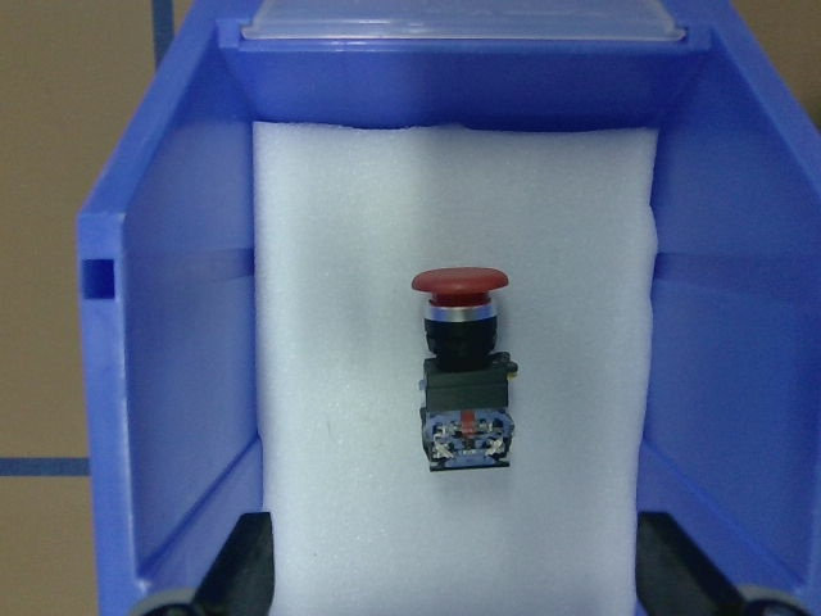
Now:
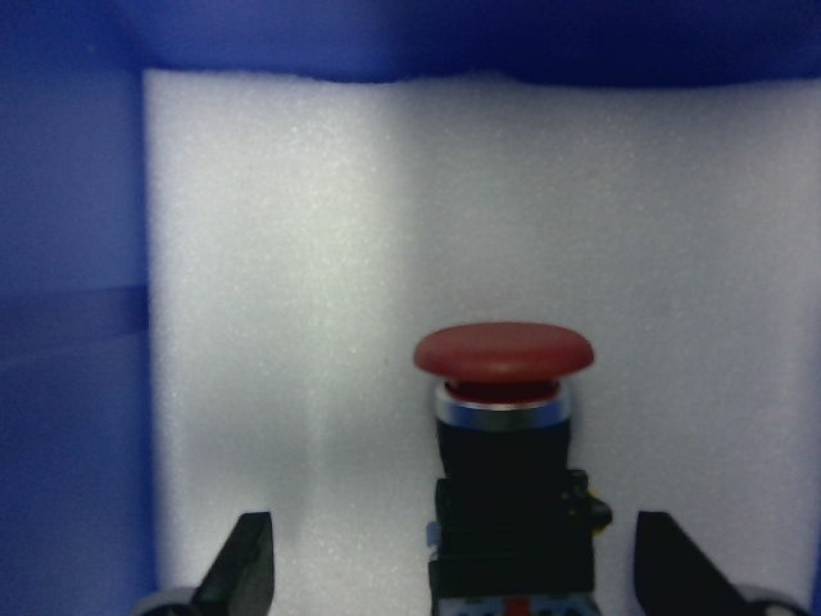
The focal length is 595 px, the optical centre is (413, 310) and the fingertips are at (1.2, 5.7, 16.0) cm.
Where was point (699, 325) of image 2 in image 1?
[575, 269]
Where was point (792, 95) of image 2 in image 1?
[626, 137]
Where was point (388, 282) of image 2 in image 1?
[395, 246]
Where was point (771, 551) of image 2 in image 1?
[618, 400]
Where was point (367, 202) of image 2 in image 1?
[383, 198]
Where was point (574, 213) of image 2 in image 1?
[503, 205]
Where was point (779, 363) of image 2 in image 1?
[620, 290]
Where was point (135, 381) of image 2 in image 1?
[248, 303]
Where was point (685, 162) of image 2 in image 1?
[565, 175]
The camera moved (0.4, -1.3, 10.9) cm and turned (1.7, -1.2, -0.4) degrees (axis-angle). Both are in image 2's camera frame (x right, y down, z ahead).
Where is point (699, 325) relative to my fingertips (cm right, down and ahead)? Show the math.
In image 1: (575, 269)
Lens distortion: small
Corrected for the turn = (575, 269) rotated by (-1.7, 1.2, 0.4) degrees = (588, 288)
Parallax in x = 588 - 699 = -111 px
Pixels from centre = 588 - 413 = 175 px
Depth = (focal length * move right - pixels from centre * move ahead) / parallax = (595 * 0.4 - 175 * 10.9) / (-111) = (238 - 1907.5) / (-111) = -1669.5 / (-111) = 15.0 cm
Right of the camera = (x - centre x) * depth / focal length = (699 - 413) * 15.0 / 595 = 7.2 cm
Down from the camera = (y - centre y) * depth / focal length = (325 - 310) * 15.0 / 595 = 0.4 cm
Offset = (right, down, depth) - fingertips = (7.2, 0.4, 15.0) - (1.2, 5.7, 16.0) = (6.0, -5.3, -1.0) cm
Would the fingertips close on that exact spot? no
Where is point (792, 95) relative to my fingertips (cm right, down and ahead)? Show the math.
In image 1: (626, 137)
Lens distortion: small
Corrected for the turn = (626, 137) rotated by (-1.7, 1.2, 0.4) degrees = (640, 156)
Parallax in x = 640 - 792 = -152 px
Pixels from centre = 640 - 413 = 227 px
Depth = (focal length * move right - pixels from centre * move ahead) / parallax = (595 * 0.4 - 227 * 10.9) / (-152) = (238 - 2474.3) / (-152) = -2236.3 / (-152) = 14.7 cm
Right of the camera = (x - centre x) * depth / focal length = (792 - 413) * 14.7 / 595 = 9.4 cm
Down from the camera = (y - centre y) * depth / focal length = (95 - 310) * 14.7 / 595 = -5.3 cm
Offset = (right, down, depth) - fingertips = (9.4, -5.3, 14.7) - (1.2, 5.7, 16.0) = (8.2, -11.0, -1.3) cm
Would the fingertips close on that exact spot? no
